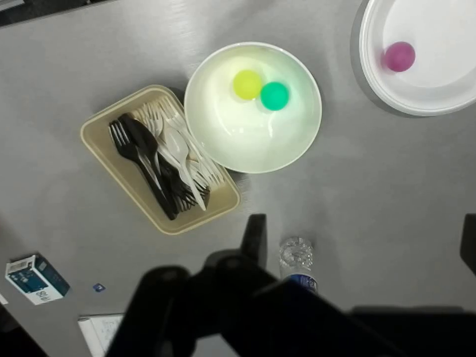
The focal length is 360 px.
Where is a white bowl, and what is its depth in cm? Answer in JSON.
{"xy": [252, 138], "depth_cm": 54.3}
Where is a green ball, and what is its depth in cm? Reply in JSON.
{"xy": [274, 94], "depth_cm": 49.2}
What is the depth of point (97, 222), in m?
0.634
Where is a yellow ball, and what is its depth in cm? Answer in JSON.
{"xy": [248, 82], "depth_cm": 48.9}
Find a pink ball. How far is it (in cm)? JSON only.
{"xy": [400, 52], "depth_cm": 48.1}
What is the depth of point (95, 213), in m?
0.625
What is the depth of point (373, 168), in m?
0.608
